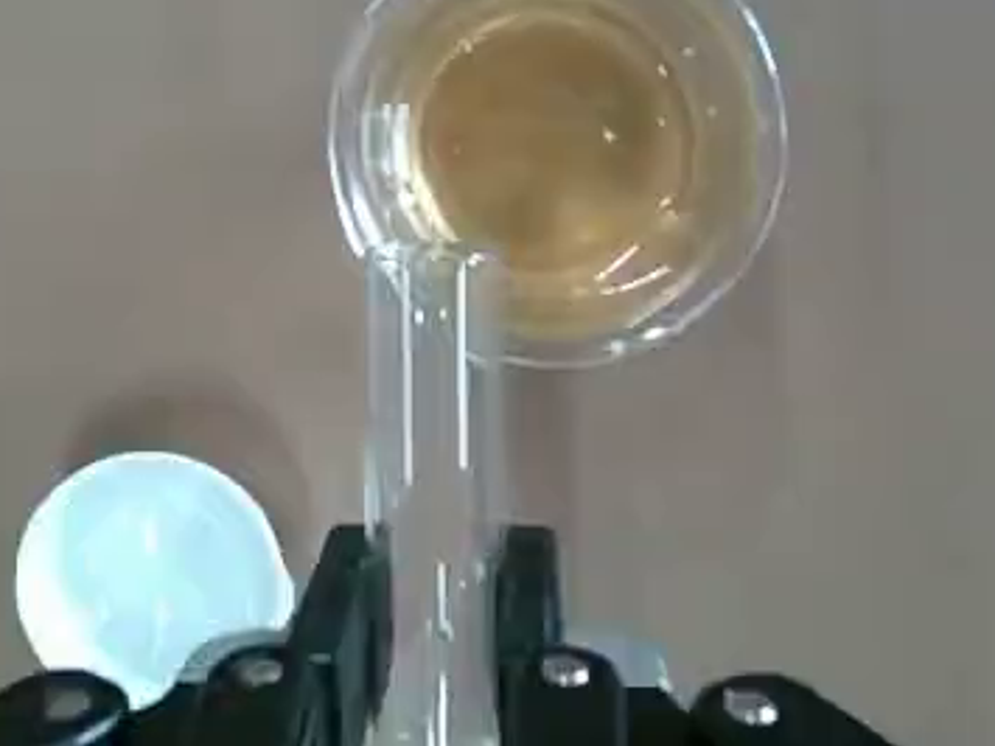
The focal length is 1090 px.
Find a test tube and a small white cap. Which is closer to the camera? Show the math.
Test tube: at (433, 396), depth ≈ 14.5 cm
Small white cap: at (147, 551), depth ≈ 27.0 cm
Depths: 14.5 < 27.0
Answer: test tube
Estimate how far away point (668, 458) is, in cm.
28.9
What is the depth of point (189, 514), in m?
0.27
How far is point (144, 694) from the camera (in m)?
0.27
